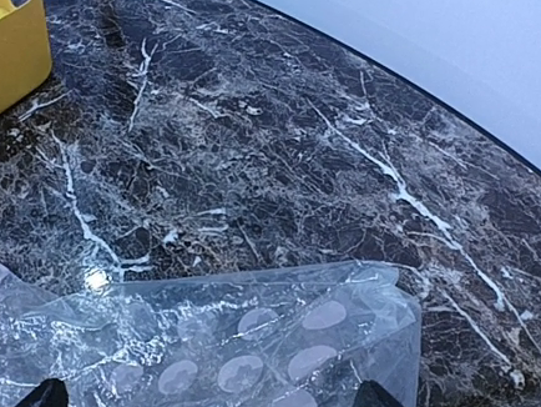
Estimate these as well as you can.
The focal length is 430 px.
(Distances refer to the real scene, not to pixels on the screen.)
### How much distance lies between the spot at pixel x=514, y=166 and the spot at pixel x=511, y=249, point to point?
about 0.108 m

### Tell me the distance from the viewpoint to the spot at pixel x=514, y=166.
about 0.412 m

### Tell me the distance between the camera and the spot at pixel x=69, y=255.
about 0.316 m

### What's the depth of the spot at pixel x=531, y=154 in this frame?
about 0.433 m

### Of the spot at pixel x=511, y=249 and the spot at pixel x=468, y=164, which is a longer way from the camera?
the spot at pixel x=468, y=164

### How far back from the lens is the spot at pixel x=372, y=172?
about 0.390 m

